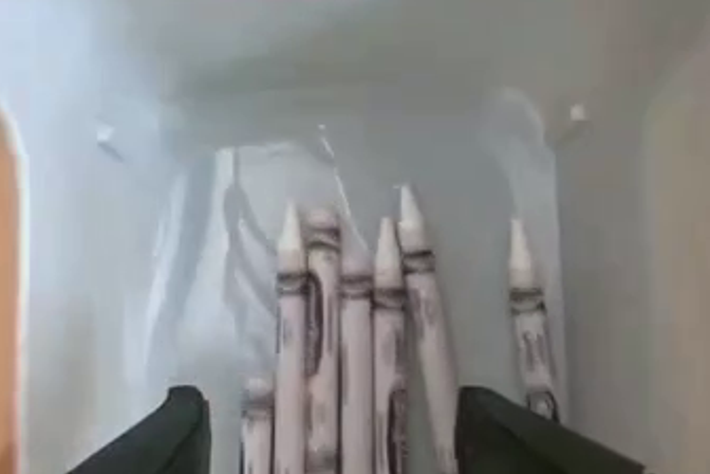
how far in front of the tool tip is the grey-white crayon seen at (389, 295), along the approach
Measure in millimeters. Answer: Close to 79 mm.
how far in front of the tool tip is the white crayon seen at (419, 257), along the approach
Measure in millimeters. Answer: Close to 83 mm.
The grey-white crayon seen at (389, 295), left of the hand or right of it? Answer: Right, as far as I can tell.
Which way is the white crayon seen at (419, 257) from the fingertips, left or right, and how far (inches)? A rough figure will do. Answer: Roughly 1 in right.
